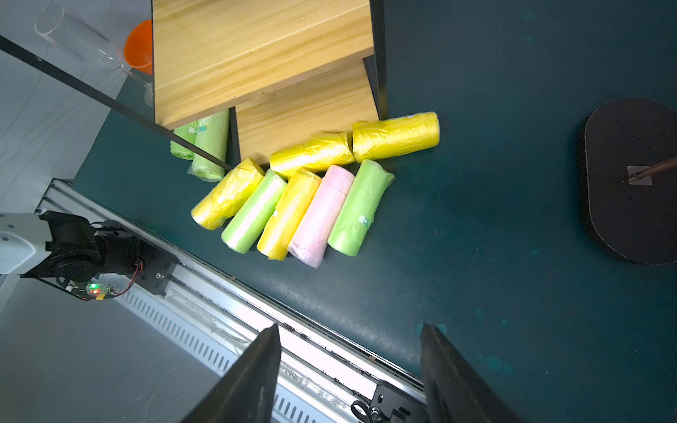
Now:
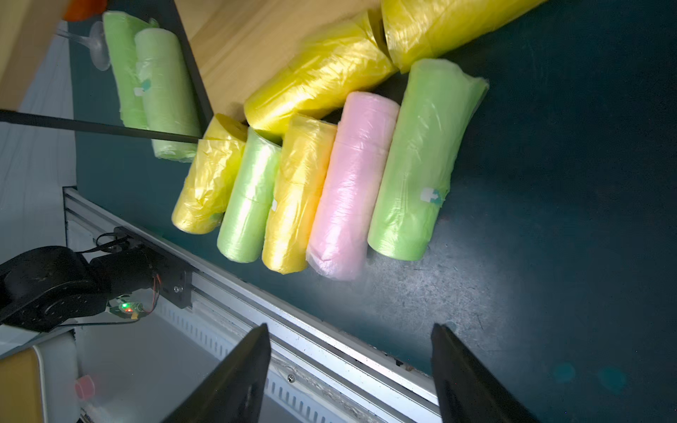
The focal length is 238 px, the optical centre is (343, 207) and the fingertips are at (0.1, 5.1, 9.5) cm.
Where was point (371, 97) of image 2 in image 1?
[342, 169]
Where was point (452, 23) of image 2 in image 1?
[380, 148]
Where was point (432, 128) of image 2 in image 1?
[368, 190]
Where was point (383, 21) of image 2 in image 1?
[353, 139]
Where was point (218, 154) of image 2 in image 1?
[245, 179]
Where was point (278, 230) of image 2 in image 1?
[274, 228]
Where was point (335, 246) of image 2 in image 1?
[308, 241]
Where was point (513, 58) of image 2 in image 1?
[405, 169]
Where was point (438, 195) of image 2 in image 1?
[367, 221]
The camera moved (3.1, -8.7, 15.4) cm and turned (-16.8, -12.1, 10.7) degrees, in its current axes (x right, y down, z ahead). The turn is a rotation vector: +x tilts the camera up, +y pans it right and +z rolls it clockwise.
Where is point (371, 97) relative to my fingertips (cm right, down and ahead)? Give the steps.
Same point in image 1: (342, 169)
Lens distortion: small
Corrected for the turn = (342, 169) rotated by (16.8, 12.1, -10.7) degrees = (380, 86)
Parallax in y = 86 - 97 = -11 px
Pixels from centre = 86 - 207 = -121 px
Depth = (focal length · move down - pixels from centre · move ahead) / parallax = (238 · (-8.7) - (-121) · 15.4) / (-11) = (-2070.6 - (-1863.4)) / (-11) = -207.2 / (-11) = 18.8 cm
Right of the camera ≈ 2.2 cm
Down from the camera ≈ -8.1 cm
Offset = (right, down, depth) - fingertips = (2.2, -8.1, 18.8) - (0.1, 5.1, 9.5) = (2.1, -13.2, 9.3) cm
Would the fingertips close on that exact spot? no
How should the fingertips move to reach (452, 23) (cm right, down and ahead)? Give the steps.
Same point in image 1: (380, 148)
Lens distortion: small
Corrected for the turn = (380, 148) rotated by (16.8, 12.1, -10.7) degrees = (422, 47)
Parallax in x = 422 - 452 = -30 px
Pixels from centre = 422 - 343 = 79 px
Depth = (focal length · move right - pixels from centre · move ahead) / parallax = (238 · 3.1 - 79 · 15.4) / (-30) = (737.8 - 1216.6) / (-30) = -478.8 / (-30) = 16.0 cm
Right of the camera ≈ 7.4 cm
Down from the camera ≈ -11.6 cm
Offset = (right, down, depth) - fingertips = (7.4, -11.6, 16.0) - (0.1, 5.1, 9.5) = (7.3, -16.7, 6.5) cm
Would the fingertips close on that exact spot? no
